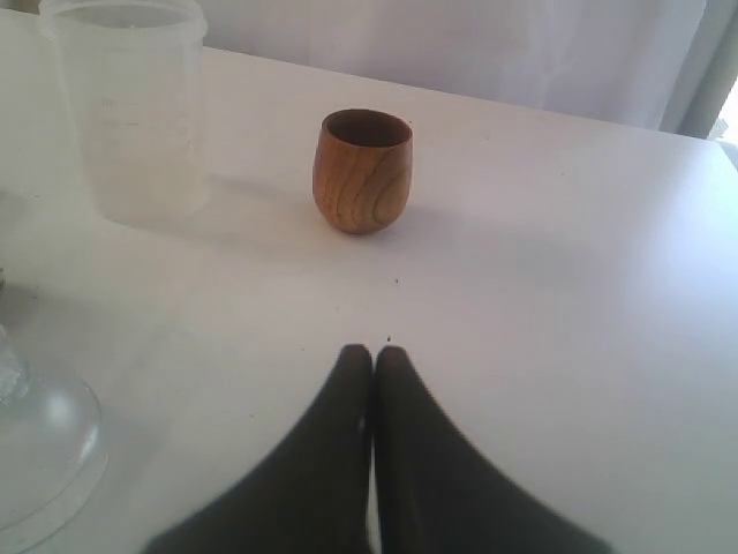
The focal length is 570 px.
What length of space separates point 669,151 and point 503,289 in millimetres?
367

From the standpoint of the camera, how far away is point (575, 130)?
669 millimetres

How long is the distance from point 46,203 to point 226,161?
150 millimetres

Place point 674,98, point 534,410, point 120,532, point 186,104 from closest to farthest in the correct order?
point 120,532
point 534,410
point 186,104
point 674,98

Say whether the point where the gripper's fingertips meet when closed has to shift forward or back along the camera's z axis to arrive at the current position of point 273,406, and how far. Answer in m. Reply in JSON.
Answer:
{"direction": "forward", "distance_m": 0.184}

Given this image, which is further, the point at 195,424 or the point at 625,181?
the point at 625,181

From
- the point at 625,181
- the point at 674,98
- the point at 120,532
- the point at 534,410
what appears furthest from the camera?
the point at 674,98

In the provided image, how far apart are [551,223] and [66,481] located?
0.397m

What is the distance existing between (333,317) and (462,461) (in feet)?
0.953

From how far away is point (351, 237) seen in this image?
0.441 meters

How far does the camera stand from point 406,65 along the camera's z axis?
739mm

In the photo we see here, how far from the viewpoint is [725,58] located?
0.702 meters

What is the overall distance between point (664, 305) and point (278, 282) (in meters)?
0.276

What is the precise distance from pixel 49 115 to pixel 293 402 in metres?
0.424

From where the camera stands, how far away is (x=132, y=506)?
25.4 cm

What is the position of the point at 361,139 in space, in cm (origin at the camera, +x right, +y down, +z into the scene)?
(-0.5, -8.7, 44.2)

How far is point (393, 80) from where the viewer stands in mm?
754

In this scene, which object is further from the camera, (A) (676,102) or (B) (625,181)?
(A) (676,102)

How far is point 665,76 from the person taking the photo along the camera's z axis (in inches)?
27.26

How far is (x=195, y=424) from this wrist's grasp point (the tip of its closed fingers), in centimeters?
20.0

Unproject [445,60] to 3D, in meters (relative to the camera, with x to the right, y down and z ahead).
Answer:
(0.099, -0.242, 0.727)

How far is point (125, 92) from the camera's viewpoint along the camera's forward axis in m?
0.362

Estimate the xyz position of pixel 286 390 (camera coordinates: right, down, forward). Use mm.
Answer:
(-45, 77, 314)

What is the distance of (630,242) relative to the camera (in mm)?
478

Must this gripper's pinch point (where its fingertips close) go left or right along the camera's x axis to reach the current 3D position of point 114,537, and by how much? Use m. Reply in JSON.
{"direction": "left", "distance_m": 0.109}

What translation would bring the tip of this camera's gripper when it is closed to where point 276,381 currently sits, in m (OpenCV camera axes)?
(-0.053, 0.039, 0.198)

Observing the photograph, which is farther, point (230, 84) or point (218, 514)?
point (230, 84)
